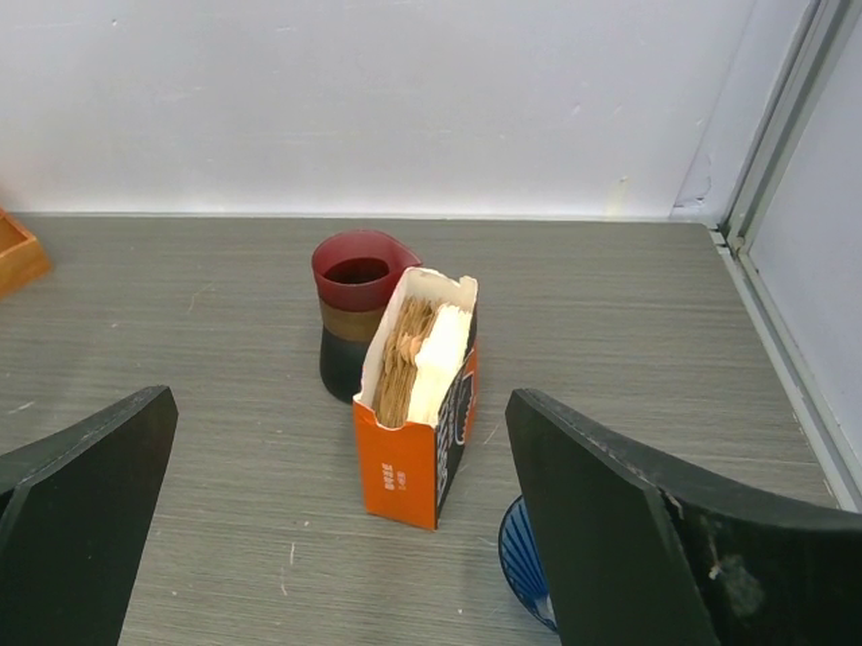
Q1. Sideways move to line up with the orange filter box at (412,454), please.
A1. From here, 1.7 inches to the right.

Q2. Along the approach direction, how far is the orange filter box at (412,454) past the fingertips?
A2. I'd say 3.4 inches.

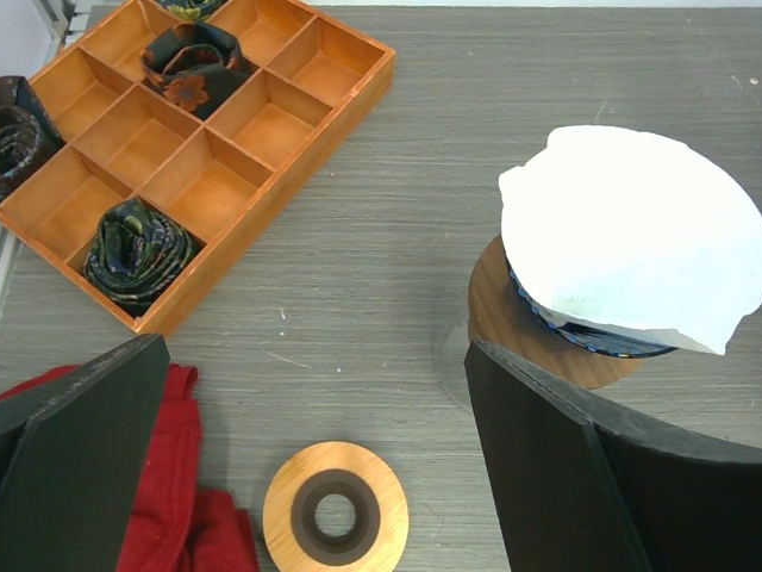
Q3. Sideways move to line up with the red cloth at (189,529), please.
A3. From here, 3.4 inches to the left.

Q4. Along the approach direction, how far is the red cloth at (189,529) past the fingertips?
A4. I'd say 0.6 inches.

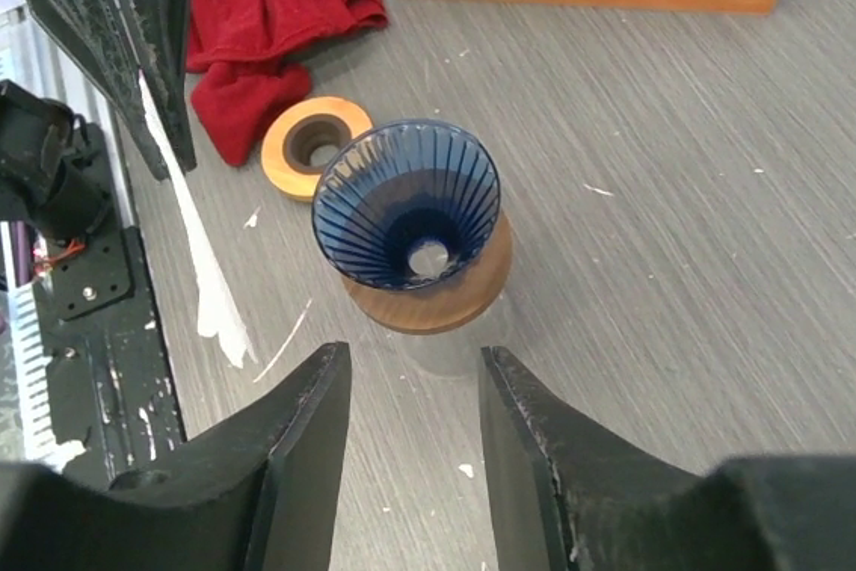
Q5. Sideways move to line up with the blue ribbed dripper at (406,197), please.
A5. From here, 0.2 inches to the left.

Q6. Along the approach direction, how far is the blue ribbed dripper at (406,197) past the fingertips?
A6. I'd say 7.5 inches.

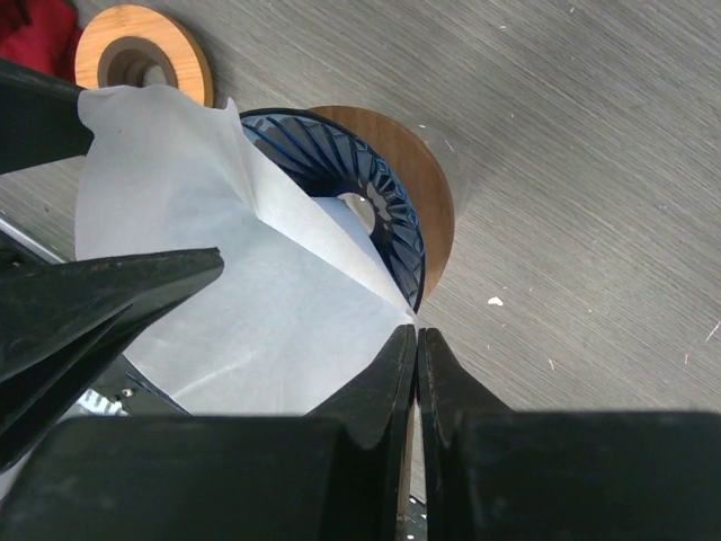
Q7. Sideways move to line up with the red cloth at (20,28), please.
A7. From here, 10.8 inches to the left.

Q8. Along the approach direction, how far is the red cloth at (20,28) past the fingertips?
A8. I'd say 10.4 inches.

